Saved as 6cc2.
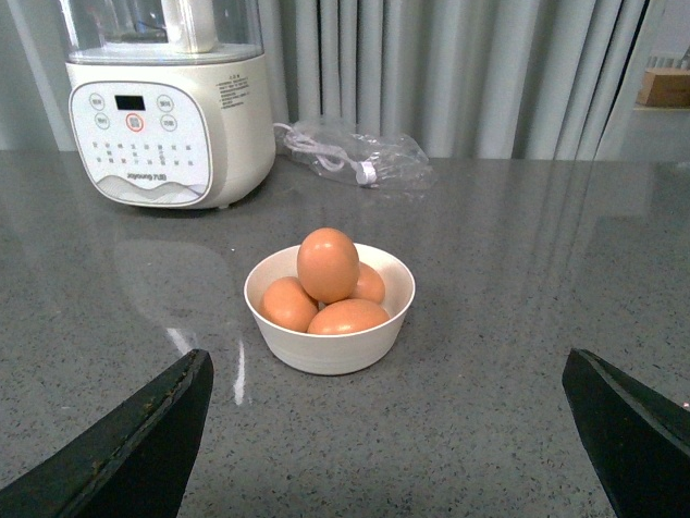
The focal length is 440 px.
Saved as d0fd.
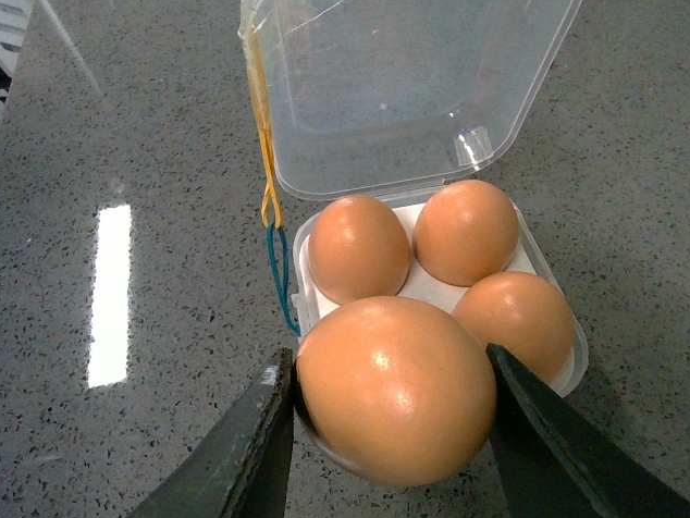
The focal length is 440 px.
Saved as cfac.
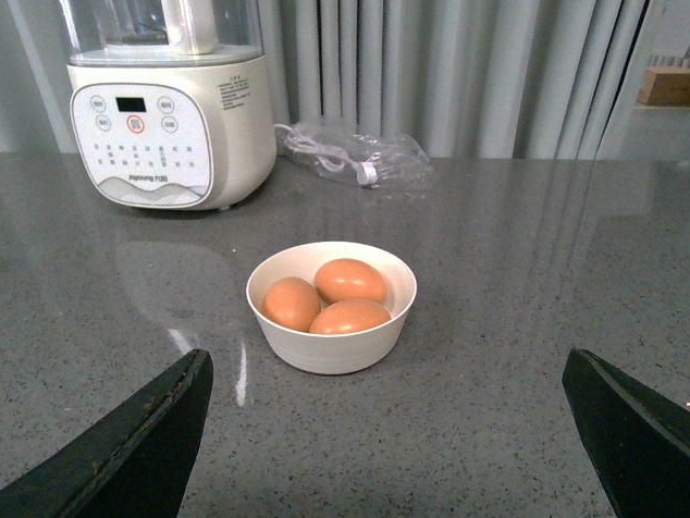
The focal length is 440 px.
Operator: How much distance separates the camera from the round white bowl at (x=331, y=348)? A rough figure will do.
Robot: I'd estimate 26 centimeters.
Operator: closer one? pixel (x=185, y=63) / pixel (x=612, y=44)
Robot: It's pixel (x=185, y=63).
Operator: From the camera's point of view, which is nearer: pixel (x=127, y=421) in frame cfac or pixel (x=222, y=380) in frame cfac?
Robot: Pixel (x=127, y=421) in frame cfac is closer.
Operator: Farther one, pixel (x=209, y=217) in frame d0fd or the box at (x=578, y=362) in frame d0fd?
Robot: Pixel (x=209, y=217) in frame d0fd is the farther one.
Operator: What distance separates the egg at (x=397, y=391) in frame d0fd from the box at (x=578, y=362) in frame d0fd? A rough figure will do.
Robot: Close to 10 centimeters.
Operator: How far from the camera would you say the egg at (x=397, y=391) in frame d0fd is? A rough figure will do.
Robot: Maybe 8 centimeters.
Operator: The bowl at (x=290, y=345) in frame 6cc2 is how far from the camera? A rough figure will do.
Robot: I'd say 27 centimeters.
